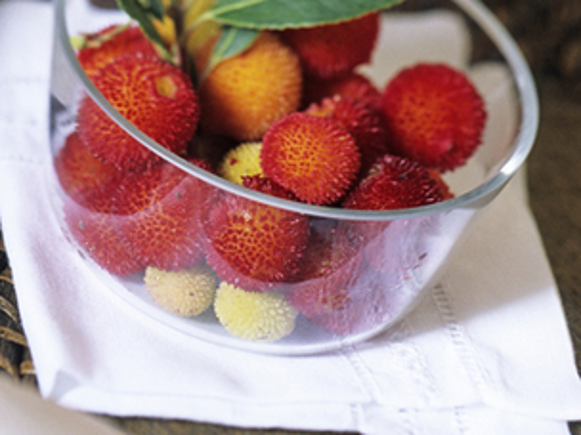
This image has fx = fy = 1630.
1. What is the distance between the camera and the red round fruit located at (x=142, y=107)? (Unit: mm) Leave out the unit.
332
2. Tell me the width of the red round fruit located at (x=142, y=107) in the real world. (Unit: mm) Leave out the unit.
25
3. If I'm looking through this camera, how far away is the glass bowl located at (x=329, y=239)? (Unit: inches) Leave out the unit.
12.8
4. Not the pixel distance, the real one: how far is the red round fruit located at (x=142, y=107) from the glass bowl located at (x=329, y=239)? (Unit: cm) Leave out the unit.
4.6
